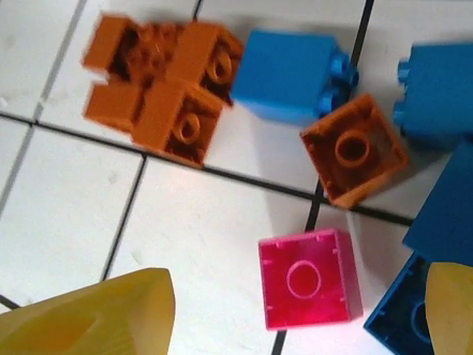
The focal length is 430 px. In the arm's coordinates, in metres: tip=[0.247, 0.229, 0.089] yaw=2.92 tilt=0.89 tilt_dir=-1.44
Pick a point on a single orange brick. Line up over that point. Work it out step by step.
Single orange brick: pixel (354, 149)
Where the gripper would land: (377, 288)
Error right in the image ≈ -0.001 m
Error up in the image ≈ 0.050 m
Image right, in the arm's axes = (cos(yaw), sin(yaw)) = (cos(2.92), sin(2.92)) = (-0.976, 0.220)
Image up, in the arm's axes = (-sin(yaw), cos(yaw)) = (-0.220, -0.976)
Move = error right × image right + error up × image up = -0.001 × (-0.976, 0.220) + 0.050 × (-0.220, -0.976) = (-0.010, -0.049) m
New position = tip + move = (0.247, 0.229) + (-0.010, -0.049) = (0.237, 0.180) m
Distance to move = √((-0.010)² + (-0.049)²) = 0.050 m
Lined up before moving (within 0.02 m)? 0.050 ≥ 0.02, so no
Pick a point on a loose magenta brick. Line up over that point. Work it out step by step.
Loose magenta brick: pixel (310, 278)
Where the gripper would land: (377, 288)
Error right in the image ≈ -0.019 m
Error up in the image ≈ 0.004 m
Image right, in the arm's axes = (cos(yaw), sin(yaw)) = (cos(2.92), sin(2.92)) = (-0.976, 0.220)
Image up, in the arm's axes = (-sin(yaw), cos(yaw)) = (-0.220, -0.976)
Move = error right × image right + error up × image up = -0.019 × (-0.976, 0.220) + 0.004 × (-0.220, -0.976) = (0.018, -0.008) m
New position = tip + move = (0.247, 0.229) + (0.018, -0.008) = (0.265, 0.221) m
Distance to move = √(0.018² + (-0.008)²) = 0.01970 m
Lined up before moving (within 0.02 m)? 0.01970 < 0.02, so yes
